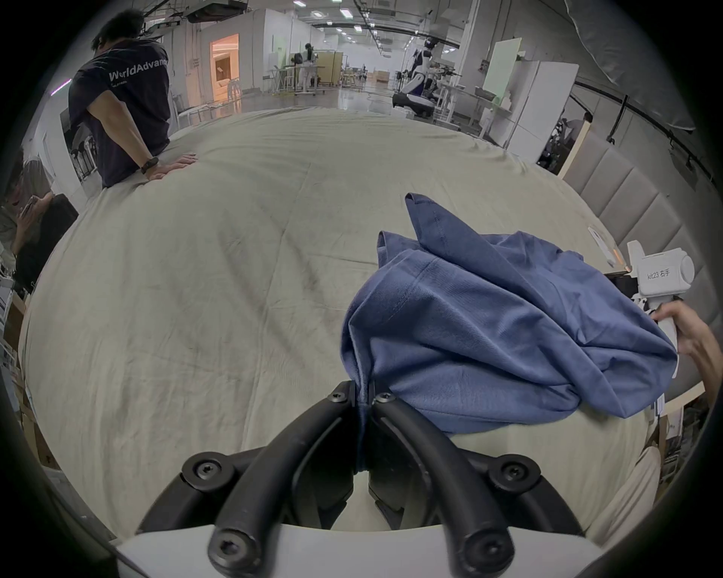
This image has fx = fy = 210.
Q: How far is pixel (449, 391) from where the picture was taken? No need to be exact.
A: 130 millimeters.
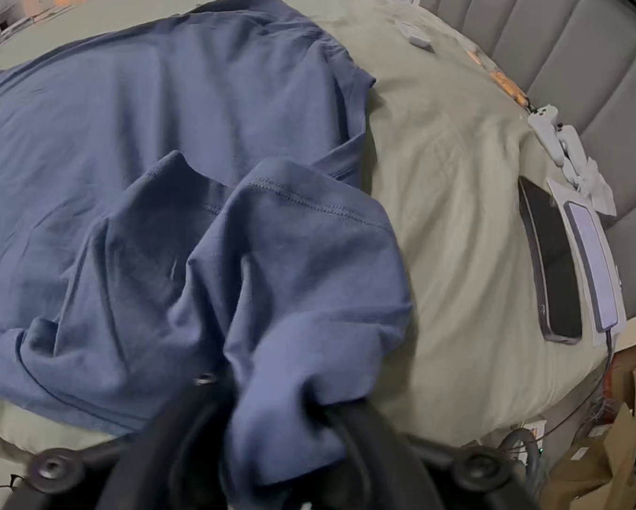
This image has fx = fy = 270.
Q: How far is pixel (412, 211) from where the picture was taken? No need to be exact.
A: 170 millimeters.
